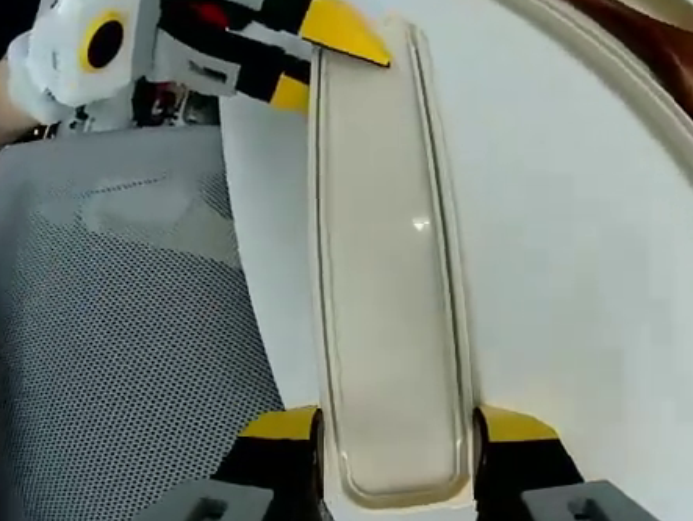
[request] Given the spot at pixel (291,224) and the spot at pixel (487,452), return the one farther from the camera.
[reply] spot at pixel (291,224)
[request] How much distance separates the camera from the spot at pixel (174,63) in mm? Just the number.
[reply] 137
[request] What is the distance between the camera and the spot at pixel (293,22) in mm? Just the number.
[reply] 122
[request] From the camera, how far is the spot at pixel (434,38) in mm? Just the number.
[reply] 139
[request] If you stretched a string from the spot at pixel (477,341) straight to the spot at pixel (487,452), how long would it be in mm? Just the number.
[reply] 53
